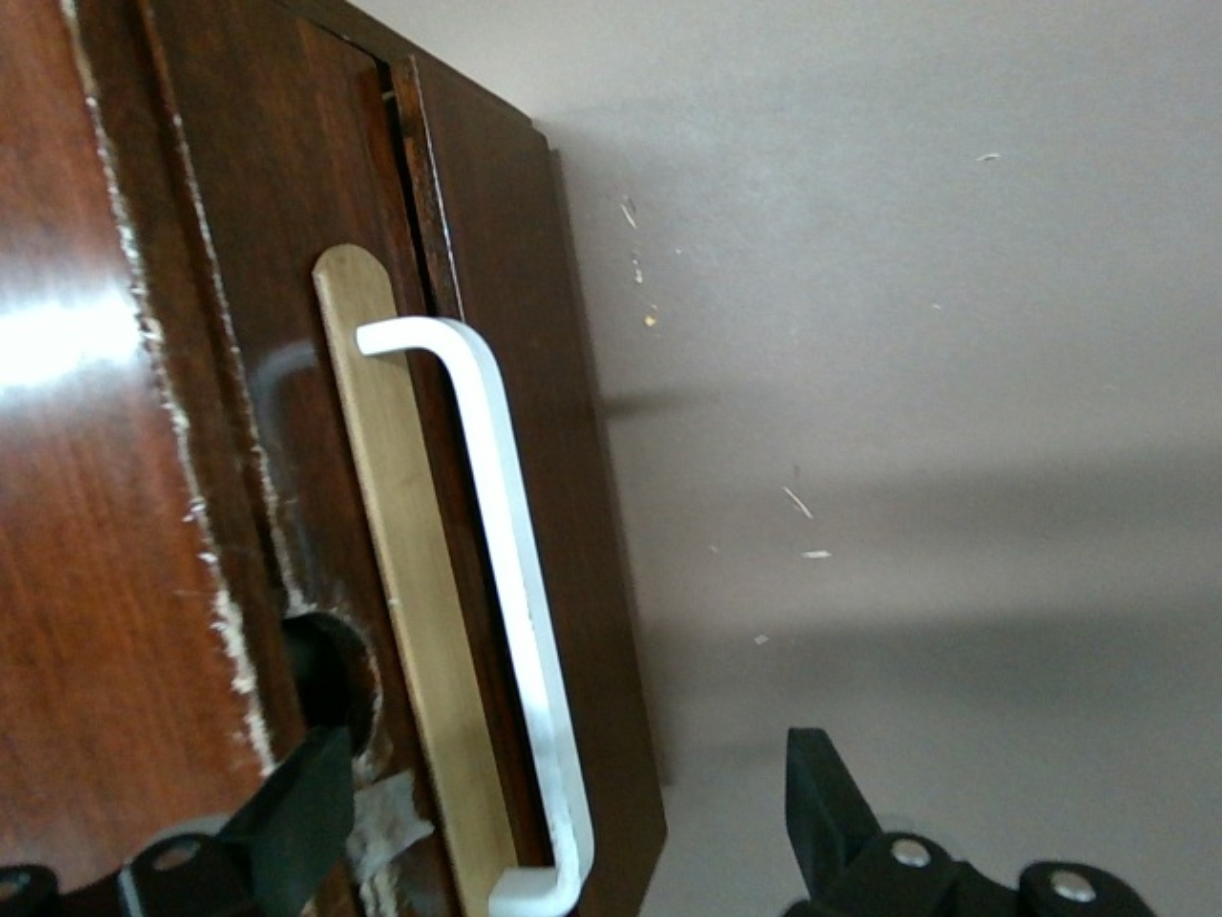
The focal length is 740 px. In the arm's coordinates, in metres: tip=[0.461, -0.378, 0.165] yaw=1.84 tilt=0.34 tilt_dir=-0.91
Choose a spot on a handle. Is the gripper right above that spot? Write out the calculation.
Handle: at (508, 574)
Spot straight below the gripper: (718, 522)
Error right in the picture ≈ -0.022 m
Error up in the picture ≈ 0.032 m (measured in the arm's xy plane; from this camera angle, the point appears below the landing spot)
Picture right, in the arm's axes = (cos(yaw), sin(yaw)) = (cos(1.84), sin(1.84)) = (-0.266, 0.964)
Picture up, in the arm's axes = (-sin(yaw), cos(yaw)) = (-0.964, -0.266)
Move = error right * picture right + error up * picture up = -0.022 * (-0.266, 0.964) + 0.032 * (-0.964, -0.266) = (-0.025, -0.030) m
New position = tip + move = (0.461, -0.378) + (-0.025, -0.030) = (0.436, -0.408) m
Length of the move = sqrt((-0.025)^2 + (-0.030)^2) = 0.039 m
Lined up (within 0.02 m)? 0.039 >= 0.02, so no
